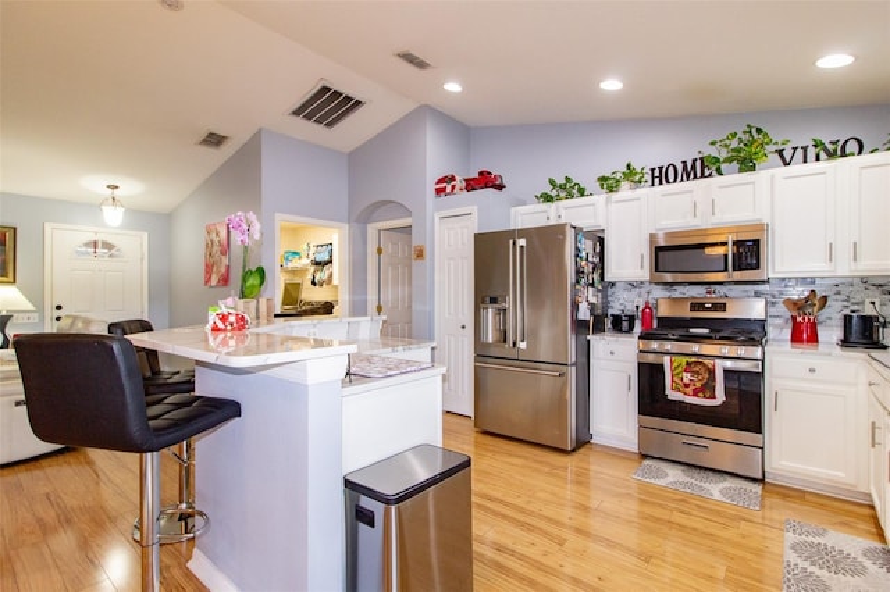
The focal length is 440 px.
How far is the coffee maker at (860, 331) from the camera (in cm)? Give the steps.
Opposite edges: (842, 326), (886, 326)
Actual span ≈ 27.3 cm
Apparent span = 886 - 842 = 44 px
Depth = focal length * actual span / apparent span = 440 * 27.3 / 44 = 273.0 cm
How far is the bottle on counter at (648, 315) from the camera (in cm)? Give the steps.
Opposite edges: (646, 299), (647, 331)
Actual span ≈ 26.2 cm
Apparent span = sqrt((647 - 646)^2 + (331 - 299)^2) = 32 px
Depth = focal length * actual span / apparent span = 440 * 26.2 / 32 = 360.2 cm
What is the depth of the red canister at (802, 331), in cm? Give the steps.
Opposite edges: (804, 315), (804, 344)
Actual span ≈ 20.0 cm
Apparent span = 344 - 315 = 29 px
Depth = focal length * actual span / apparent span = 440 * 20.0 / 29 = 303.4 cm
